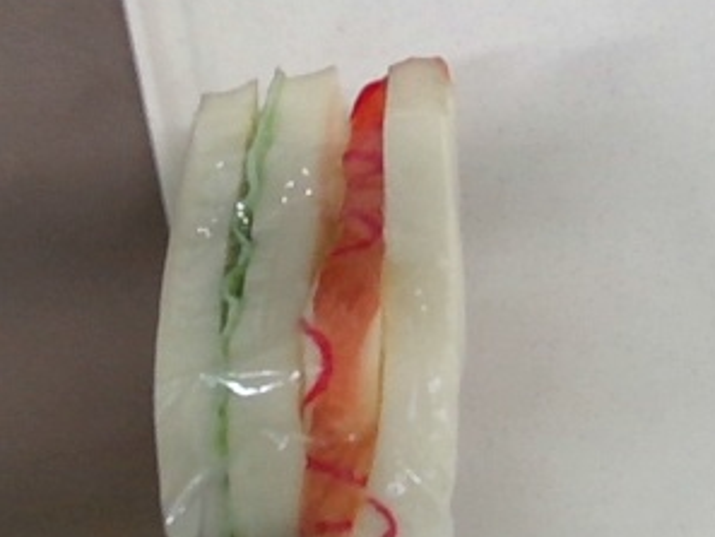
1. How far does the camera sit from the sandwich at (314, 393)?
about 132 mm
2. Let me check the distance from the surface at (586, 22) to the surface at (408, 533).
about 149 mm
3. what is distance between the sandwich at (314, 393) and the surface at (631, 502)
about 153 mm
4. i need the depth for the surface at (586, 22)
about 228 mm
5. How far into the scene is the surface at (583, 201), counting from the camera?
about 238 mm
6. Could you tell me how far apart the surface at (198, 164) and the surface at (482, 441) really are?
about 131 mm
